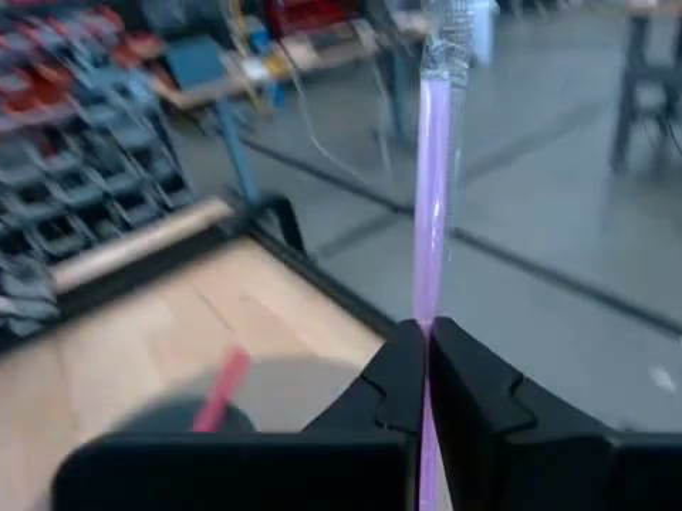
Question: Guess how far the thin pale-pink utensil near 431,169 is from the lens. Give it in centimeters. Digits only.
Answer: 11

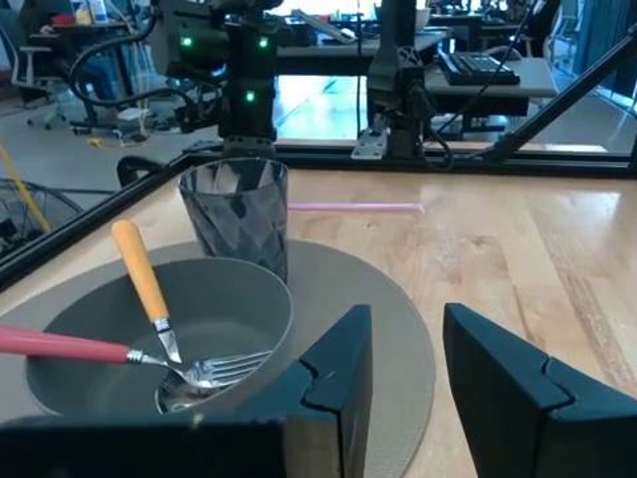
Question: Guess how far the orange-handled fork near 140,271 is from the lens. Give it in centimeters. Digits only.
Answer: 35

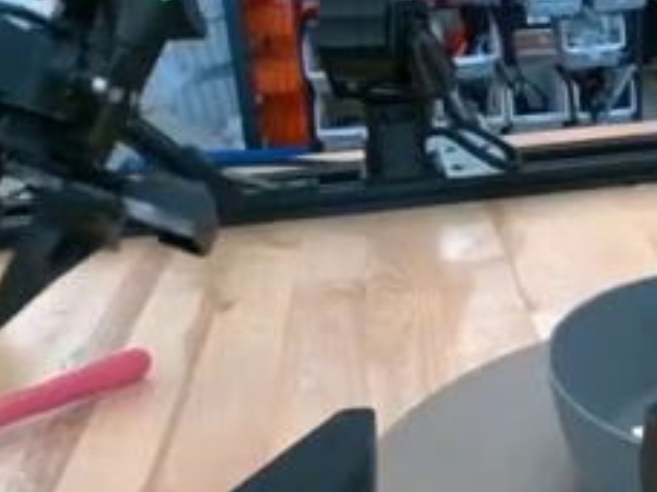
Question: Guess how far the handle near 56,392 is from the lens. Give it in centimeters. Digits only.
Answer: 49

